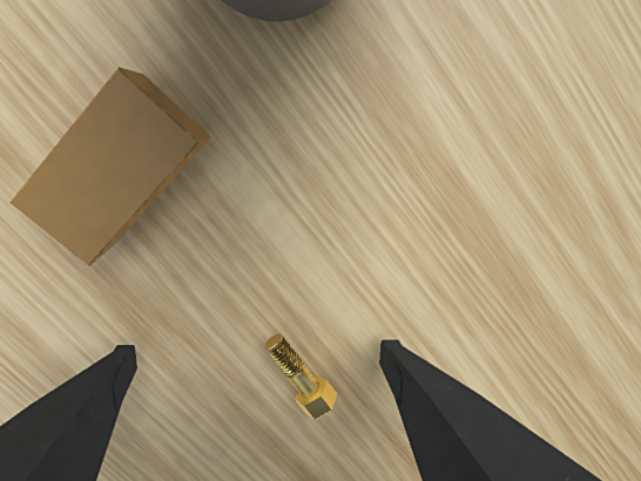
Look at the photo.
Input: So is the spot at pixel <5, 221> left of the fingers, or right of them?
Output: left
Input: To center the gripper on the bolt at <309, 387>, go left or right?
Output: right
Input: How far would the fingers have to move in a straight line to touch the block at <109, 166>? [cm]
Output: 8.1 cm
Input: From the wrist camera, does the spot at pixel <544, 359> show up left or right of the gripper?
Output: right
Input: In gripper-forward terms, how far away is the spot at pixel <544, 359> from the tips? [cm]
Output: 0.6 cm
